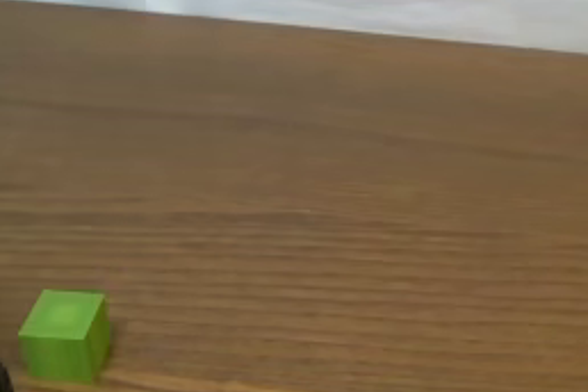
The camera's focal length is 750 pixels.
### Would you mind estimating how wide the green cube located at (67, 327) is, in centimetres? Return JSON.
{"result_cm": 3.4}

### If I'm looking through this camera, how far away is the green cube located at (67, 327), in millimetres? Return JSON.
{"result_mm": 299}

